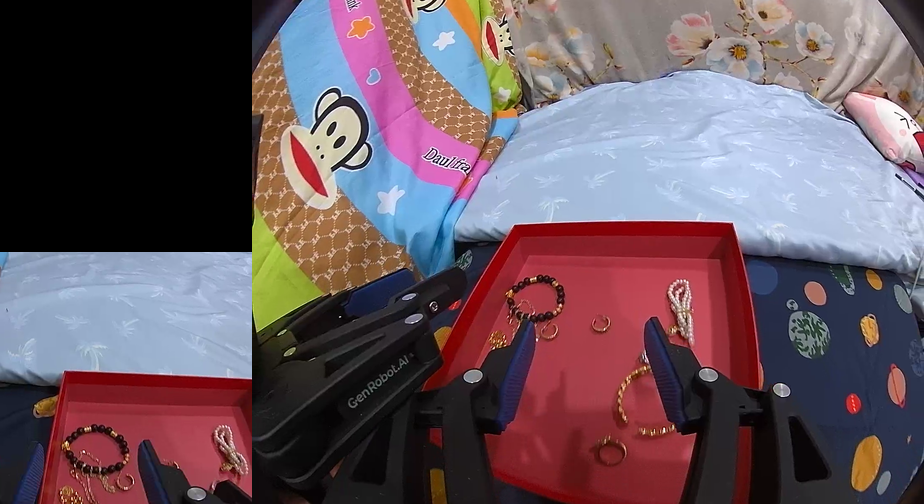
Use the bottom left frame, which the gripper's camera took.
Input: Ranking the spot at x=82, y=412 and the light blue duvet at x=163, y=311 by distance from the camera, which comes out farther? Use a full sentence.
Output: Of the spot at x=82, y=412 and the light blue duvet at x=163, y=311, the one with the larger depth is the light blue duvet at x=163, y=311.
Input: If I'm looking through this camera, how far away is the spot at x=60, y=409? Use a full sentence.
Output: Seen from the camera, the spot at x=60, y=409 lies at a depth of 23.6 centimetres.
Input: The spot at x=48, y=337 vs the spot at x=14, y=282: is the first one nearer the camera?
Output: Yep
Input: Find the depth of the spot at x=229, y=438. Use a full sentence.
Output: The image puts the spot at x=229, y=438 at a depth of 26.7 centimetres.
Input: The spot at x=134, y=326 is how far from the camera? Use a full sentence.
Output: Relative to the camera, the spot at x=134, y=326 sits at a depth of 36.8 centimetres.
